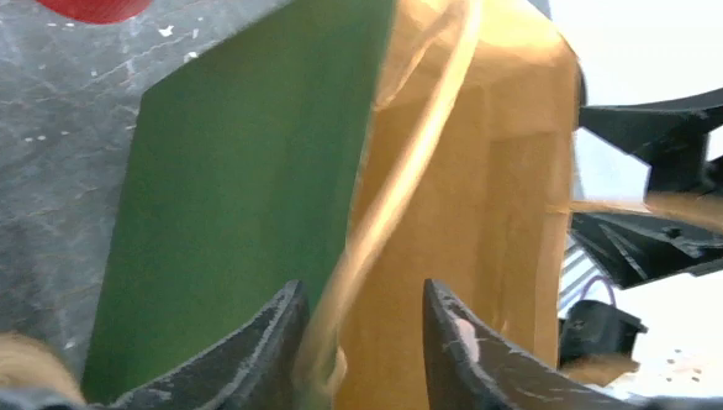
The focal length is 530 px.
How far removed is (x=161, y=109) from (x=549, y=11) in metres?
0.665

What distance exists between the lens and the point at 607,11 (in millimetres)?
771

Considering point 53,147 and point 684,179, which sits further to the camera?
point 684,179

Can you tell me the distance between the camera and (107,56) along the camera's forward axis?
1.206 feet

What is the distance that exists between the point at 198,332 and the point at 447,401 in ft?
0.502

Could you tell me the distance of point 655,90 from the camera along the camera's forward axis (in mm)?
755

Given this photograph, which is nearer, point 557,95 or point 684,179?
point 557,95

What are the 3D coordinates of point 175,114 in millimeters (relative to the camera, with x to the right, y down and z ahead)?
(-101, -49, 292)

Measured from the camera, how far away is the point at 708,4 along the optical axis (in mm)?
685

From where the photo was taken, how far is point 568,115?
0.247 metres

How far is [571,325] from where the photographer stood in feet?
1.920

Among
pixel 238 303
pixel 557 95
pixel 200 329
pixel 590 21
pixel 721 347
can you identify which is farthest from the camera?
pixel 590 21

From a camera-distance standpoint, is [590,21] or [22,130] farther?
[590,21]

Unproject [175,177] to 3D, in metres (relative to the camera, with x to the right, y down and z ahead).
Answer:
(-0.096, -0.014, 0.277)

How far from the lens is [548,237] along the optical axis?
25.2 centimetres

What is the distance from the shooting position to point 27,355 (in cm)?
25.7

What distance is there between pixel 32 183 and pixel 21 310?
0.078 meters

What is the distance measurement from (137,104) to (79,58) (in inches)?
1.76

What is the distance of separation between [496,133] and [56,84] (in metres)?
0.279

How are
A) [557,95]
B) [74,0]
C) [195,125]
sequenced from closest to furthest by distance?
[557,95] → [195,125] → [74,0]

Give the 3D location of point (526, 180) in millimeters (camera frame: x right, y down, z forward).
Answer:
(80, -11, 257)

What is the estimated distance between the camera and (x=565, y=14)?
2.669 ft

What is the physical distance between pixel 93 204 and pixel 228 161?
174mm
